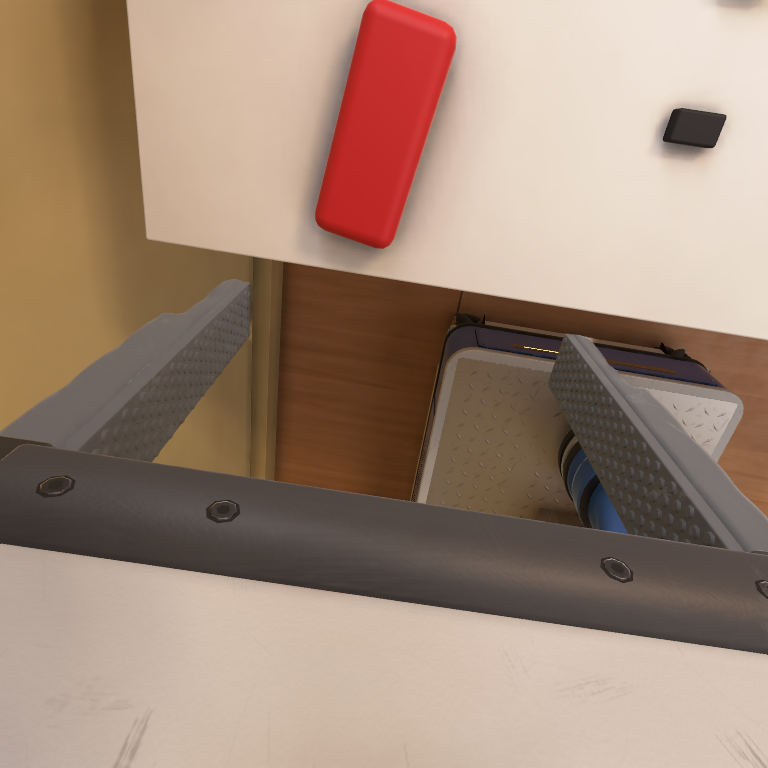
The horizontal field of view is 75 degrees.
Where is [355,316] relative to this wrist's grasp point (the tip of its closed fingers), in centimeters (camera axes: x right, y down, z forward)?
(-7.5, -13.7, 95.2)

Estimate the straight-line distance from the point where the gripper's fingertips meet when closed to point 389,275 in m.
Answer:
0.161

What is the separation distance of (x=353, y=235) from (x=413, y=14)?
0.399 ft

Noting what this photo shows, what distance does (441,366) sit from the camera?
40.77 inches

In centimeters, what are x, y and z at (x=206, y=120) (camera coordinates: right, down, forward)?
(-11.6, -17.2, 32.4)

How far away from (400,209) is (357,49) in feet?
0.291

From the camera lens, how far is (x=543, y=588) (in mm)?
68

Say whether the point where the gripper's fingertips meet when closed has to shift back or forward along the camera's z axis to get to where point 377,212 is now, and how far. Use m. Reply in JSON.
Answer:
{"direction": "forward", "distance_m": 0.105}

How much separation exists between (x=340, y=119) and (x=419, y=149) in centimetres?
5.0

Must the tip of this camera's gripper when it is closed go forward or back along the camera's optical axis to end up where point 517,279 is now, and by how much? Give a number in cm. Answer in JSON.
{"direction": "forward", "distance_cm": 14.2}

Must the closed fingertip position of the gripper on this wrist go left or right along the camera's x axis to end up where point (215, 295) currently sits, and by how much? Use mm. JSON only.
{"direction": "left", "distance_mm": 70}

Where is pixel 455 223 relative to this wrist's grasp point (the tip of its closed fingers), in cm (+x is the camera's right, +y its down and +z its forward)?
(4.0, -8.9, 13.0)

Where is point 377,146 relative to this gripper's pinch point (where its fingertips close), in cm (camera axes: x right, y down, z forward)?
(-1.2, -12.1, 8.8)

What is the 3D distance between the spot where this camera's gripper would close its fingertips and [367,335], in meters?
0.976

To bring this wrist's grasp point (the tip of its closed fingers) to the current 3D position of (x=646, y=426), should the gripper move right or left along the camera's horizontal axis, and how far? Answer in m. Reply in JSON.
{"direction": "right", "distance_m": 0.066}

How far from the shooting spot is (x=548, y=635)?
61mm

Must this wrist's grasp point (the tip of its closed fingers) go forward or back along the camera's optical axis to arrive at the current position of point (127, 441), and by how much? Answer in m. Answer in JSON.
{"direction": "back", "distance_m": 0.092}

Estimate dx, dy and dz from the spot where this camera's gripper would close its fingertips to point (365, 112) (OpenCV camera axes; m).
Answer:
(-0.019, -0.137, 0.080)

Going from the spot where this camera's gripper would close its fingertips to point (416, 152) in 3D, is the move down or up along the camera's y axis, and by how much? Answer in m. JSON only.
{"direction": "up", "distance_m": 0.118}

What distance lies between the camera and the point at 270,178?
0.336 metres
